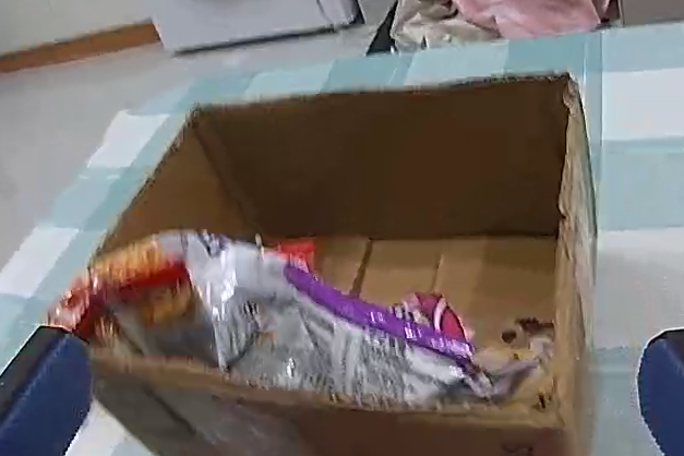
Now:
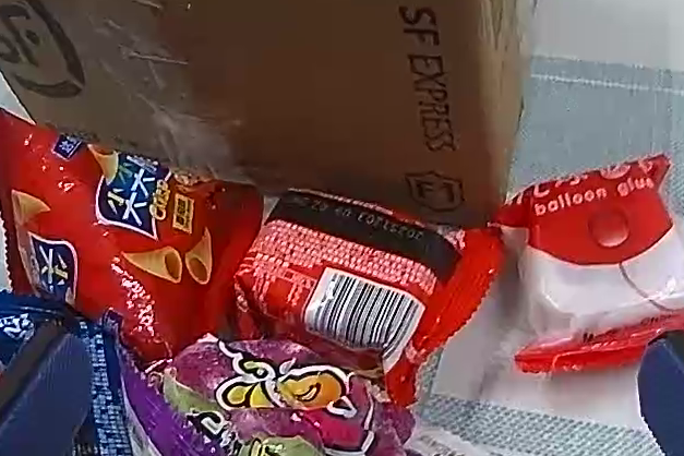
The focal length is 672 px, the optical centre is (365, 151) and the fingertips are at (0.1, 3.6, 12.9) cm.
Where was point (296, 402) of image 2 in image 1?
out of view
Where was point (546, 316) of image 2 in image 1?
out of view
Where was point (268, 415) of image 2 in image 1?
out of view
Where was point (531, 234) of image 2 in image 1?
out of view
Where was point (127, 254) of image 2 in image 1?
out of view
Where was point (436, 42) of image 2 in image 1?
out of view
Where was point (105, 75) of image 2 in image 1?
[218, 438]
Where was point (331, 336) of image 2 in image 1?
out of view
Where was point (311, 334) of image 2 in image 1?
out of view
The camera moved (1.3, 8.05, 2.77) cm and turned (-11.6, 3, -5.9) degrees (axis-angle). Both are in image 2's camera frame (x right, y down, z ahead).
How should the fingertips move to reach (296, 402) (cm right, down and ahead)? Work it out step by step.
Same point in image 1: out of view, so can't triangulate
Depth by eye ~ 13.3 cm
Right of the camera ~ -1.4 cm
Down from the camera ~ 5.2 cm
From the fingertips = (right, down, depth) - fingertips = (-1.4, 5.2, 13.3) - (0.1, 3.6, 12.9) = (-1.5, 1.6, 0.4) cm
Is that point where the fingertips would close? maybe
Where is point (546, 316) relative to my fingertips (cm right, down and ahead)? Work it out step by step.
Same point in image 1: out of view, so can't triangulate
Depth by eye ~ 17.6 cm
Right of the camera ~ 5.0 cm
Down from the camera ~ 4.5 cm
From the fingertips = (right, down, depth) - fingertips = (5.0, 4.5, 17.6) - (0.1, 3.6, 12.9) = (4.9, 0.9, 4.7) cm
Is that point where the fingertips would close? no
